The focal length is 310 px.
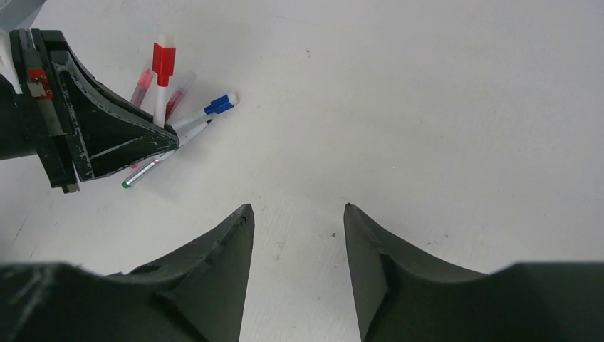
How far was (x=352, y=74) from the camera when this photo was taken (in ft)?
1.095

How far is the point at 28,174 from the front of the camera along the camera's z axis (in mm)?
424

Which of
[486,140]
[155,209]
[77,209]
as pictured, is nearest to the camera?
[486,140]

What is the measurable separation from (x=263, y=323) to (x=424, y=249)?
6.62 inches

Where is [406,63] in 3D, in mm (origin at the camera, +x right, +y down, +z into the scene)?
(109, -115, 321)

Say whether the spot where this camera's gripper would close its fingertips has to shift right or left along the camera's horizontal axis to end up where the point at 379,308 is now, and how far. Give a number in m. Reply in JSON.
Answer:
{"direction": "right", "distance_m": 0.022}

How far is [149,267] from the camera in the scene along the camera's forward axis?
0.246 ft

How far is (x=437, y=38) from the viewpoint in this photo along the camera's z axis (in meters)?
0.318

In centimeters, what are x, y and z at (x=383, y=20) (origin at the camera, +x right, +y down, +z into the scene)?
(9.0, -17.0, 33.9)

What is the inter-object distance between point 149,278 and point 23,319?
0.032 meters

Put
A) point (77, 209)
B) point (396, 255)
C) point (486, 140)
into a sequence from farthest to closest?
point (77, 209), point (486, 140), point (396, 255)

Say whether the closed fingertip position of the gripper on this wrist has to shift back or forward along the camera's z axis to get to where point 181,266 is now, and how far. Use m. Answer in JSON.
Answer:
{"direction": "back", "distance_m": 0.074}

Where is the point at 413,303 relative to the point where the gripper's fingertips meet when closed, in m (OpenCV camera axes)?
(0.022, 0.006, -0.092)

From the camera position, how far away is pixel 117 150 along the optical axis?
0.833ft

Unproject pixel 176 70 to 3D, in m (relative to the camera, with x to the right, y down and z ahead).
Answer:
(-0.163, -0.135, 0.398)

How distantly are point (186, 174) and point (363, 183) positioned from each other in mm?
203

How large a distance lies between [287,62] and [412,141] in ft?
0.556

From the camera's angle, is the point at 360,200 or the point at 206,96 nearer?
the point at 360,200

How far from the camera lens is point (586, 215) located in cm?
25.2

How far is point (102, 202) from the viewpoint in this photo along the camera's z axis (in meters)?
0.381

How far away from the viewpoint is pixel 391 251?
0.287 feet

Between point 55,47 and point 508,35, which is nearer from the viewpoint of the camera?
point 55,47

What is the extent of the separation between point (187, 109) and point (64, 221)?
0.708 feet

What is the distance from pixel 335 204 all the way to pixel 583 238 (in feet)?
0.680

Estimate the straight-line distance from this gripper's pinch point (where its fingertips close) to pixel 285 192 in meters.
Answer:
0.174

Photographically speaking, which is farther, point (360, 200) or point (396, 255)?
point (360, 200)

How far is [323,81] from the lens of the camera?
0.340 meters
